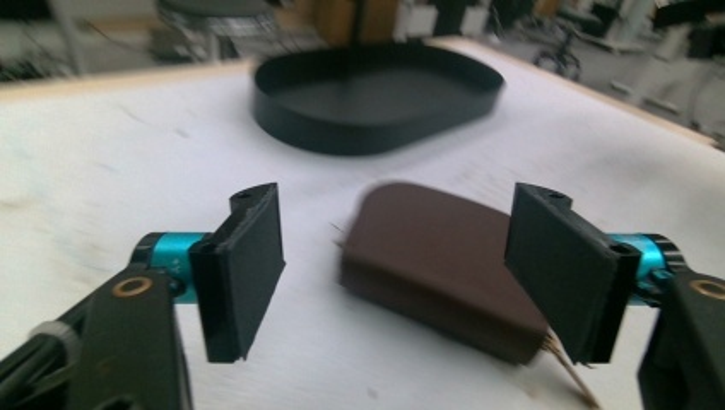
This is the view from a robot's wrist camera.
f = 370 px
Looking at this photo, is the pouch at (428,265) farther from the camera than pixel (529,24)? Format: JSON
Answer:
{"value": false}
